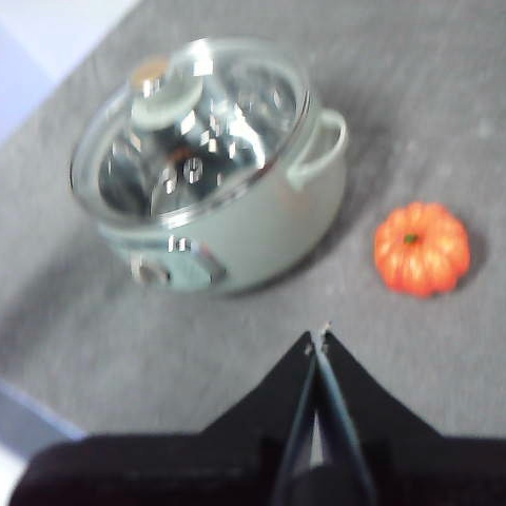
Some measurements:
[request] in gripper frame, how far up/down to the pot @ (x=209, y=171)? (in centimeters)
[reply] For the arm to point straight at the pot @ (x=209, y=171), its up/down shift in the tool frame is 3.9 cm down.
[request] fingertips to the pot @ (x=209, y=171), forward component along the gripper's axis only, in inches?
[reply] Measured along the approach axis, the fingertips are short of the pot @ (x=209, y=171) by 16.7 in.
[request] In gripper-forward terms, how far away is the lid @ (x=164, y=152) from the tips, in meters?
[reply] Along where the gripper points, the separation between its tips and the lid @ (x=164, y=152) is 0.416 m.
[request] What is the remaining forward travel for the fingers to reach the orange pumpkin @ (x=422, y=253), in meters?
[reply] The approach depth from the fingertips to the orange pumpkin @ (x=422, y=253) is about 0.242 m.
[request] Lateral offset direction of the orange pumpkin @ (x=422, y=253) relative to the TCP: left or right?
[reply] With the gripper as reference, the orange pumpkin @ (x=422, y=253) sits to the right.
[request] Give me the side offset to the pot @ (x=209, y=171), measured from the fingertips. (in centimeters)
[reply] The left/right gap between the gripper fingers and the pot @ (x=209, y=171) measures 12.2 cm to the left.
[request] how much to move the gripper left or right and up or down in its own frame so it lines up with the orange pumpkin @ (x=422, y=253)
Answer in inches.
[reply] In the tool frame, pointing the fingers straight at the orange pumpkin @ (x=422, y=253) calls for a shift of 3.4 in to the right and 2.7 in down.
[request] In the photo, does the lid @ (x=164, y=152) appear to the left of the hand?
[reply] yes
